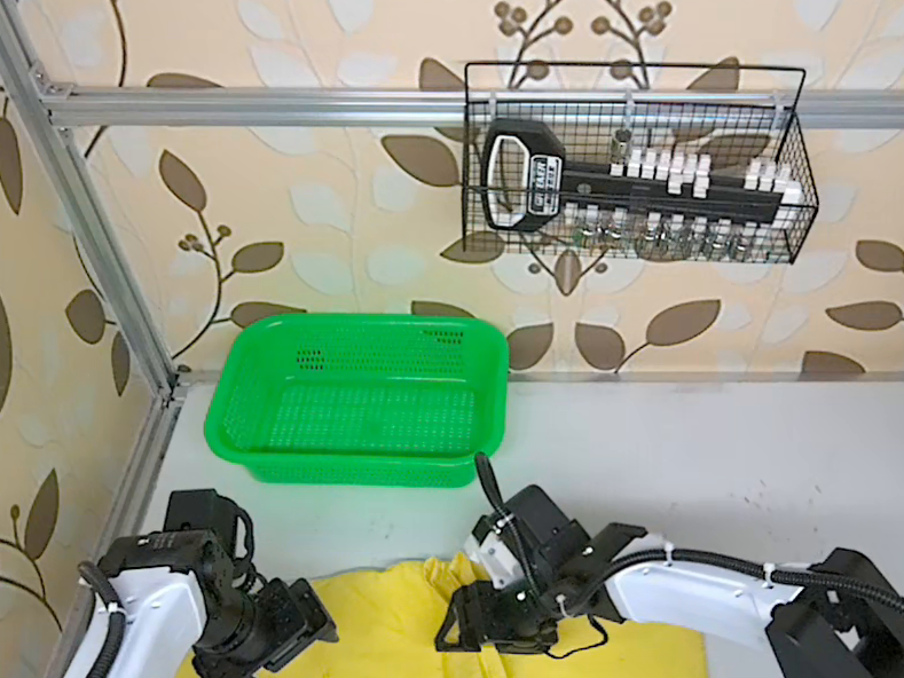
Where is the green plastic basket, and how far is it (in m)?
(305, 397), 1.205 m
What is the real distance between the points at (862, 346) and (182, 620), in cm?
101.7
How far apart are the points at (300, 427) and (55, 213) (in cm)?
39.2
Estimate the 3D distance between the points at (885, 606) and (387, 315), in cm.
80.7
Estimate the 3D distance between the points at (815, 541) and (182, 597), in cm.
77.4
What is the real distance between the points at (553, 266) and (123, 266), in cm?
56.7
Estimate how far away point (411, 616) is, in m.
0.971
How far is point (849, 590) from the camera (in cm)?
56.5
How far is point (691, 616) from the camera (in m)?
0.647
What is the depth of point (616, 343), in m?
1.225
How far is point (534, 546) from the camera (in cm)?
77.6
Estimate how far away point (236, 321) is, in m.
1.193
